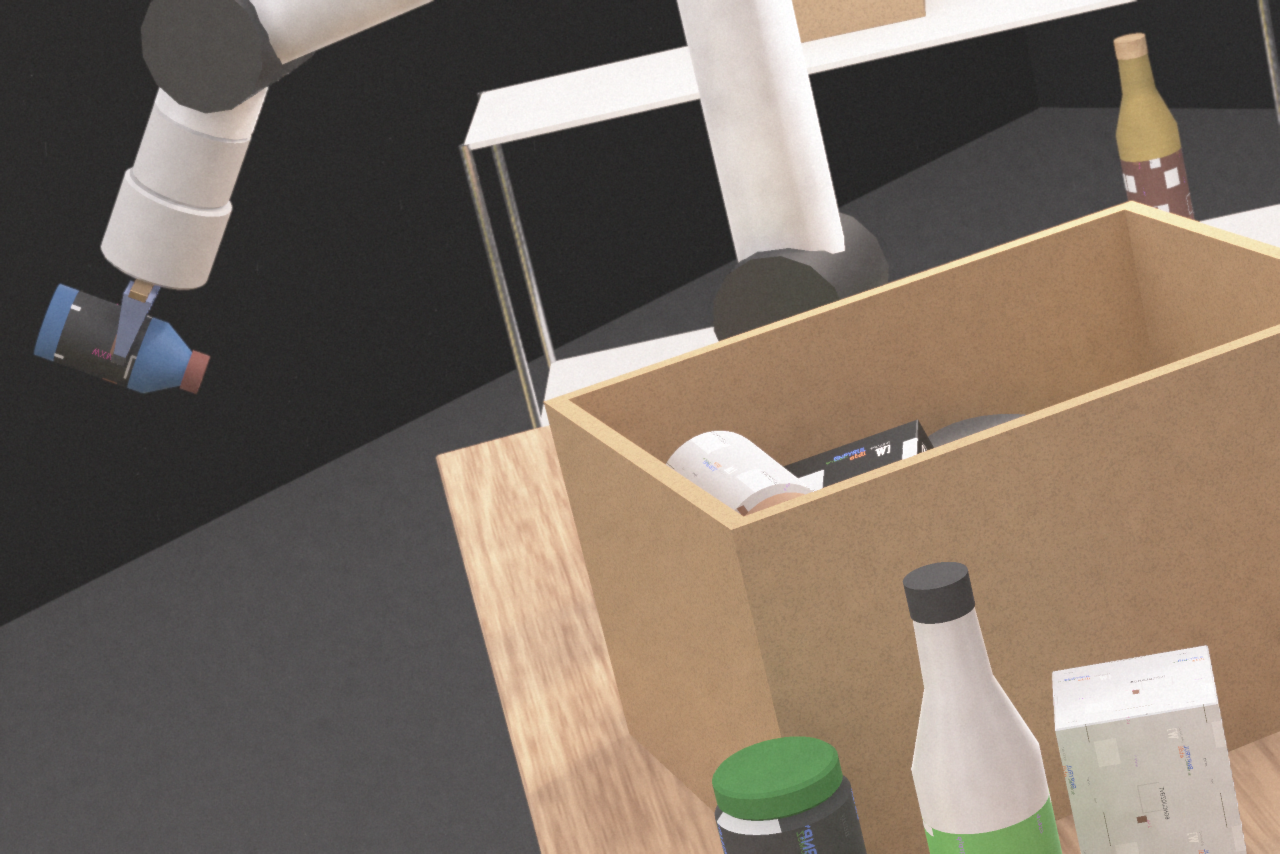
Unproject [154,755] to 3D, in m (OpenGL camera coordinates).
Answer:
(-0.643, -0.435, -4.033)

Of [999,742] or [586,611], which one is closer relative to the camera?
[999,742]

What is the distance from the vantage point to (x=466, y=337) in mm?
5231

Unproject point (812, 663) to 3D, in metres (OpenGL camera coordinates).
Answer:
(0.088, -0.121, -1.556)

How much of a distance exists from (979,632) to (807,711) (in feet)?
0.657

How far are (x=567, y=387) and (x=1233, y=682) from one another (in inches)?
59.71

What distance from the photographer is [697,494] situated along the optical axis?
1.583 metres

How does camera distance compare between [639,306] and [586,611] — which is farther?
[639,306]

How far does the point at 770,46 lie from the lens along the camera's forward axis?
1987 millimetres

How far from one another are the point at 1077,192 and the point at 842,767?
4.060m

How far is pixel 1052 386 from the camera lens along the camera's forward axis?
1.900 meters

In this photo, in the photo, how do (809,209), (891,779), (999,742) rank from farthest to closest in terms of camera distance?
(809,209) → (891,779) → (999,742)

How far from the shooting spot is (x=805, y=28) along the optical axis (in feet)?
9.725

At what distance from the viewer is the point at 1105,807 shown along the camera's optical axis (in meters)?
1.483

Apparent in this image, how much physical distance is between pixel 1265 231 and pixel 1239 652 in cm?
146.8

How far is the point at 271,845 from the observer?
367.8 cm

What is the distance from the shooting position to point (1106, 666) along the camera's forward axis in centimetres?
152.5
